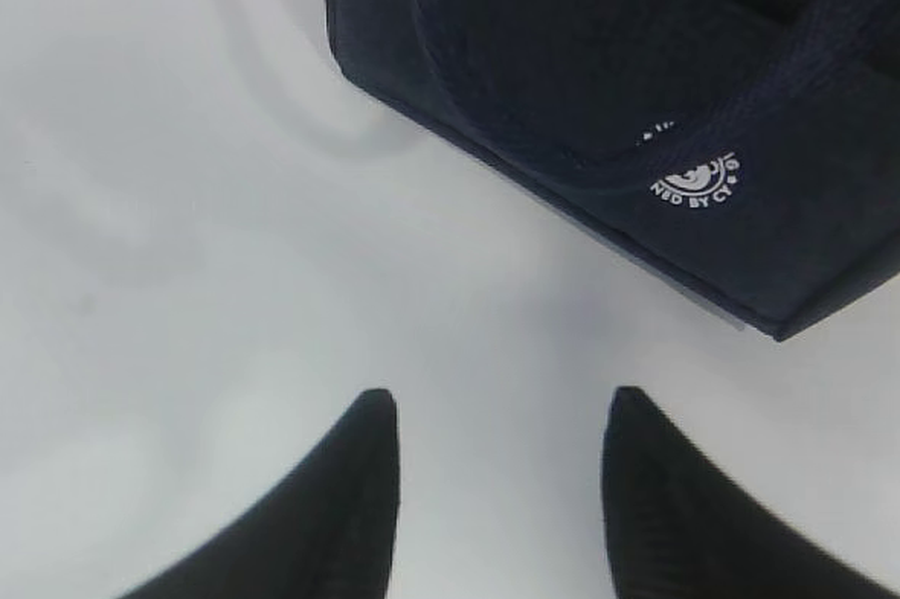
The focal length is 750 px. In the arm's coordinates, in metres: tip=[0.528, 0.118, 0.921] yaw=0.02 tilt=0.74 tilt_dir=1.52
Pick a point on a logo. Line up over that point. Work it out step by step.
Logo: pixel (703, 188)
Spot straight below the gripper: (464, 505)
Gap right in the image ≈ 0.073 m
Gap up in the image ≈ 0.096 m
Image right, in the arm's axes = (cos(yaw), sin(yaw)) = (cos(0.02), sin(0.02)) = (1.000, 0.020)
Image up, in the arm's axes = (-sin(yaw), cos(yaw)) = (-0.020, 1.000)
Move = gap right · image right + gap up · image up = 0.073 · (1.000, 0.020) + 0.096 · (-0.020, 1.000) = (0.071, 0.097) m
New position = tip + move = (0.528, 0.118) + (0.071, 0.097) = (0.599, 0.215) m
Distance to move = √(0.071² + 0.097²) = 0.120 m
Already lined up (within 0.02 m)? 0.120 ≥ 0.02, so no
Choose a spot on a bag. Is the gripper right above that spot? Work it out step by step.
Bag: pixel (662, 23)
Spot straight below the gripper: (464, 505)
Gap right in the image ≈ 0.047 m
Gap up in the image ≈ 0.122 m
Image right, in the arm's axes = (cos(yaw), sin(yaw)) = (cos(0.02), sin(0.02)) = (1.000, 0.020)
Image up, in the arm's axes = (-sin(yaw), cos(yaw)) = (-0.020, 1.000)
Move = gap right · image right + gap up · image up = 0.047 · (1.000, 0.020) + 0.122 · (-0.020, 1.000) = (0.045, 0.123) m
New position = tip + move = (0.528, 0.118) + (0.045, 0.123) = (0.573, 0.241) m
Distance to move = √(0.045² + 0.123²) = 0.131 m
Lined up (within 0.02 m)? 0.131 ≥ 0.02, so no
